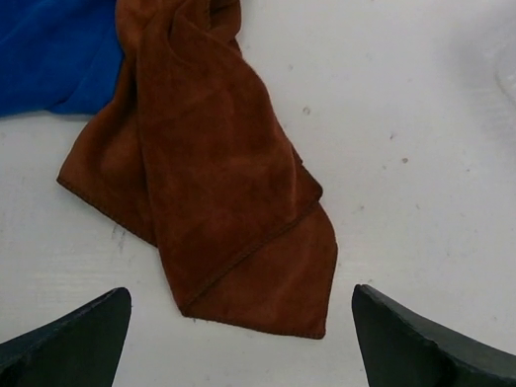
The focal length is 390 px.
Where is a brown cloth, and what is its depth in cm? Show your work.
Pixel: (190, 161)
Endpoints: (100, 210), (285, 137)
Size in pixels = √((285 − 100)² + (210 − 137)²) = 199 px
Real size ≈ 15.5 cm
Depth = focal length × real size ÷ size in pixels = 390 × 15.5 ÷ 199 = 30.4 cm
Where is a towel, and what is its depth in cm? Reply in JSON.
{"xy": [27, 49], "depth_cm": 29.6}
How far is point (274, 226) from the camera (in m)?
0.312
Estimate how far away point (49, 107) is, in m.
0.308
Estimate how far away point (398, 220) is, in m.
0.363
